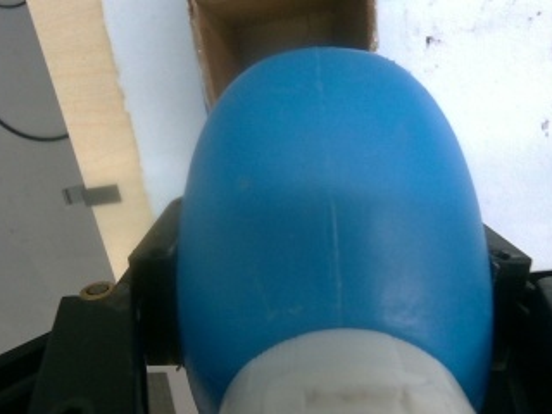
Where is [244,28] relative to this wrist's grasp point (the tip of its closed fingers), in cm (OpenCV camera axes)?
(-3.9, -17.3, 23.2)

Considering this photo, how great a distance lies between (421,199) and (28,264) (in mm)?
1426

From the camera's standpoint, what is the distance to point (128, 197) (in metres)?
0.435

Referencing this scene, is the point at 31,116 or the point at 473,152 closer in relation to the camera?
the point at 473,152

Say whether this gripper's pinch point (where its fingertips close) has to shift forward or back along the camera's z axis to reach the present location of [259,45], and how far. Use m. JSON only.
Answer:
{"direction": "forward", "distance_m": 0.240}

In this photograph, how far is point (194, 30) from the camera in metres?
0.207

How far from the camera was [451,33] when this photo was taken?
34.8 cm

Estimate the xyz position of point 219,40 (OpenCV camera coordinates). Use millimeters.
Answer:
(-40, -118, 264)

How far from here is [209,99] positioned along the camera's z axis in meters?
0.221

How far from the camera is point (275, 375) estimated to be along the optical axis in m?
0.056

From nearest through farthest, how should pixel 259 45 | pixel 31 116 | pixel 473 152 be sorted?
pixel 259 45 < pixel 473 152 < pixel 31 116

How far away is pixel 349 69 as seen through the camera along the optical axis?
0.265 feet

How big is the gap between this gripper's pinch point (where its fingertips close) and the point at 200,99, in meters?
0.308

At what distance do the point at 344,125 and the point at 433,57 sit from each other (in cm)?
33.8

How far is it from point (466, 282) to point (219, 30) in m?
0.257

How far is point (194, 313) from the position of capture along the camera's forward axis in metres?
0.070

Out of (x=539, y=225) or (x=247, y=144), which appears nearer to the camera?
(x=247, y=144)

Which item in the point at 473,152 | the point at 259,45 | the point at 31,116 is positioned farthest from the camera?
the point at 31,116

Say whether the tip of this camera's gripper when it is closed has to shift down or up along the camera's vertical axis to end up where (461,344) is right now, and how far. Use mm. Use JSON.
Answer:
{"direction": "down", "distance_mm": 17}

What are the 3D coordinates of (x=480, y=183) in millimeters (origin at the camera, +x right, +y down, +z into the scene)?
(214, -24, 390)

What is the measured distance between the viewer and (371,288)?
62 millimetres

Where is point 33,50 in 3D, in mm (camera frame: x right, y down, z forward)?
(-647, -417, 989)

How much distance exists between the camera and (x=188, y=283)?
0.072 m

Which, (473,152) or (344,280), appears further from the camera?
(473,152)

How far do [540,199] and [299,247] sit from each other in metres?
0.427
